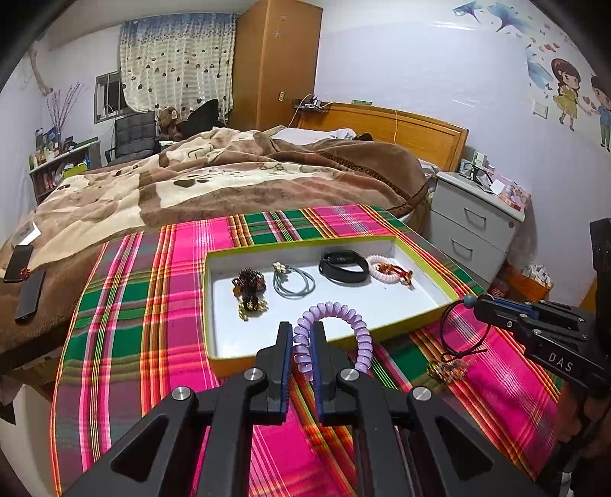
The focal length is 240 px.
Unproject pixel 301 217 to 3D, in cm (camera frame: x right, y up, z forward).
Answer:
(-0.2, 9.4, 44.0)

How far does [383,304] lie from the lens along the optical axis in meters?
0.27

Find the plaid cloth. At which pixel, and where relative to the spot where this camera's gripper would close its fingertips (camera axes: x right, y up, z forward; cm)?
(153, 306), offset (-17.2, -1.0, 9.8)

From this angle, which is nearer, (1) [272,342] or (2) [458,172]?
(1) [272,342]

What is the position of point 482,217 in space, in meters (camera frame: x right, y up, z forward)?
(0.685, 0.190, 0.690)

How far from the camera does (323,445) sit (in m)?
0.14

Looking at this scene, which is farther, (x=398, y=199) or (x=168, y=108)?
(x=168, y=108)

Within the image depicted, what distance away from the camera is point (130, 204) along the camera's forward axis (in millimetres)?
563

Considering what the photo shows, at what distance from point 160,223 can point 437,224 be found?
991mm

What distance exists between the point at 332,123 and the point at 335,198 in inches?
52.40

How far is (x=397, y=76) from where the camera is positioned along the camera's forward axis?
3.598ft

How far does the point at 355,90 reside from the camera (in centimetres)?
140.9

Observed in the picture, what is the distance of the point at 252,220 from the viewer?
0.41m

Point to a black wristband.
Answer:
(344, 262)

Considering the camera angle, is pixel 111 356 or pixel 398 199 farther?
pixel 398 199

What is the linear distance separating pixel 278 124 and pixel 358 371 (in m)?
2.16

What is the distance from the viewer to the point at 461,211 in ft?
2.48

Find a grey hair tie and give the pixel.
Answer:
[294,282]

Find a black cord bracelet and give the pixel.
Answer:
[455, 325]

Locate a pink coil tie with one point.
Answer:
(384,268)

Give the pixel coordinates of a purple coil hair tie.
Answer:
(344, 325)

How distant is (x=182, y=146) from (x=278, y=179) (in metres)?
0.82

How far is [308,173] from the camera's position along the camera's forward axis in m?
0.92
